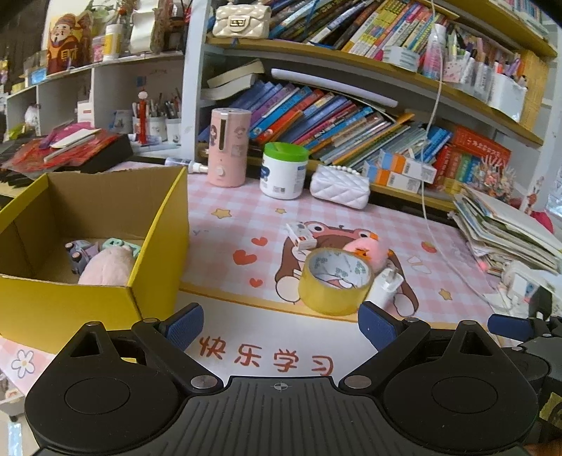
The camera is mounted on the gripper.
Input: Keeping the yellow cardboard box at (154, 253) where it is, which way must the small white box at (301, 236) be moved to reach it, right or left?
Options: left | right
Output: left
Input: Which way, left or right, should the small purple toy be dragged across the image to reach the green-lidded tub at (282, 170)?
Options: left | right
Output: right
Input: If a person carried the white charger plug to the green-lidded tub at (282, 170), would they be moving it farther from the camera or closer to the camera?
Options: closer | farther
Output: farther
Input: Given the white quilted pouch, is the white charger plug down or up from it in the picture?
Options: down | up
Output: down
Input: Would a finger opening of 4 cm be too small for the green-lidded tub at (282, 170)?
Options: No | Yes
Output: Yes
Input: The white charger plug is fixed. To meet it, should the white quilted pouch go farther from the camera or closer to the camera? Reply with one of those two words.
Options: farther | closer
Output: closer
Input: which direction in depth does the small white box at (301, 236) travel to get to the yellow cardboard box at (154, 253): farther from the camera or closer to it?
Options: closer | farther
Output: closer
